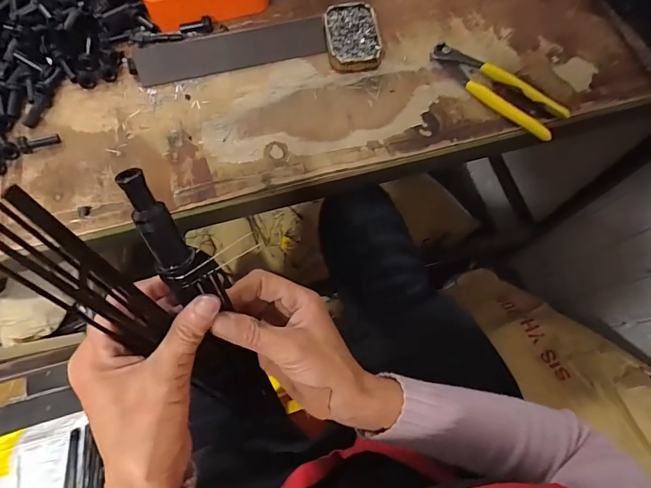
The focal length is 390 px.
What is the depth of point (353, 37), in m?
0.459
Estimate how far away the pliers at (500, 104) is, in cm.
44.6
